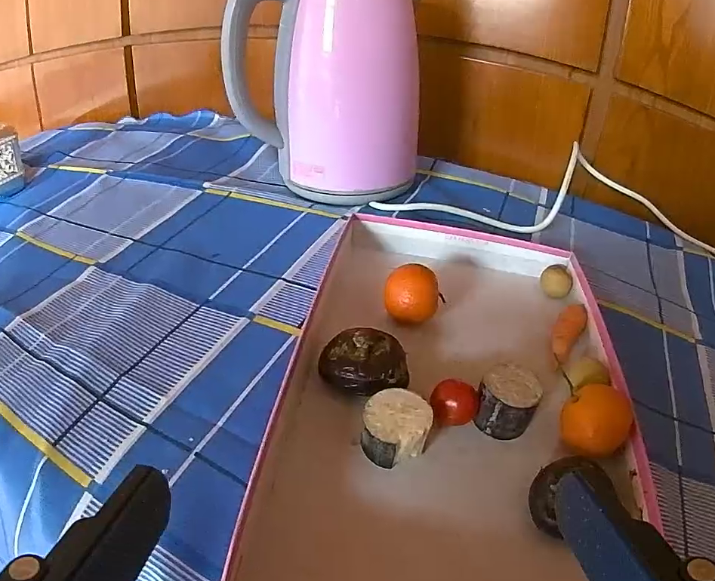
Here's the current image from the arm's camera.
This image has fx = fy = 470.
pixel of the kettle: x=346, y=81
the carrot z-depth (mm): 292
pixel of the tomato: x=453, y=401
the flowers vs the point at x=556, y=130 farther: Not found.
